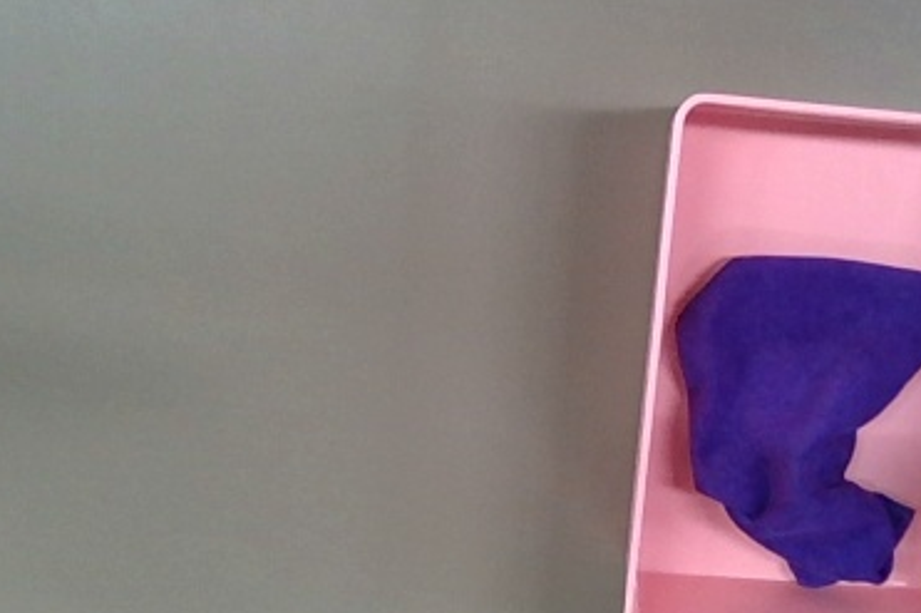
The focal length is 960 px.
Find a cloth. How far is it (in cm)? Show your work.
Pixel: (795, 348)
Edge pixels: (769, 547), (825, 260)
Span in the image = sqrt((825 - 769)**2 + (547 - 260)**2) = 292 px
True span ~ 17.7 cm
Depth = focal length * true span / span in the image = 960 * 17.7 / 292 = 58.2 cm
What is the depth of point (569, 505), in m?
0.621
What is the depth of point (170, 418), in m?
0.603
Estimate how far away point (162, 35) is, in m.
0.545
